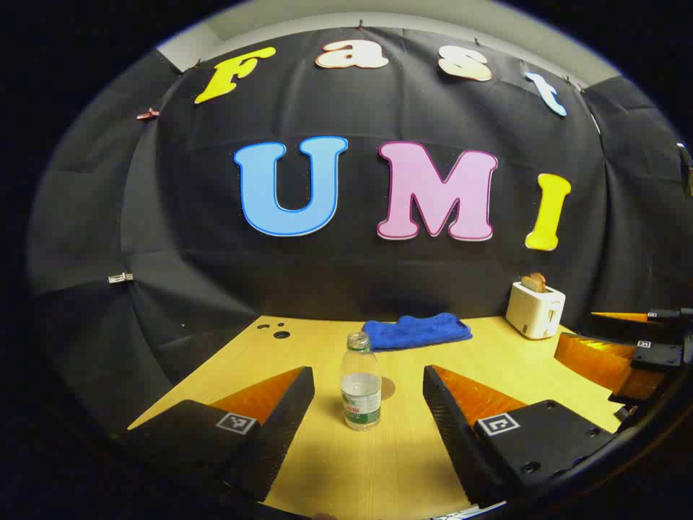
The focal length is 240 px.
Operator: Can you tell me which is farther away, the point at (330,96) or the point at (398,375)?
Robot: point at (330,96)
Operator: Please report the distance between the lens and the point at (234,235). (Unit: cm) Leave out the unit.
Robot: 64.7
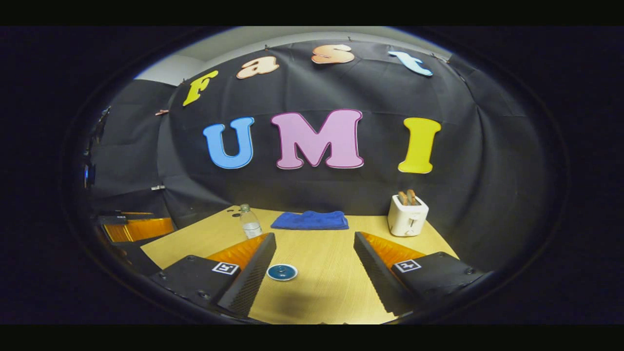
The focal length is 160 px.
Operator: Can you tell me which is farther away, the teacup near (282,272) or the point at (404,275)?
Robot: teacup near (282,272)
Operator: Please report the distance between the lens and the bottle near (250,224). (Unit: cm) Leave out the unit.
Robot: 45.0
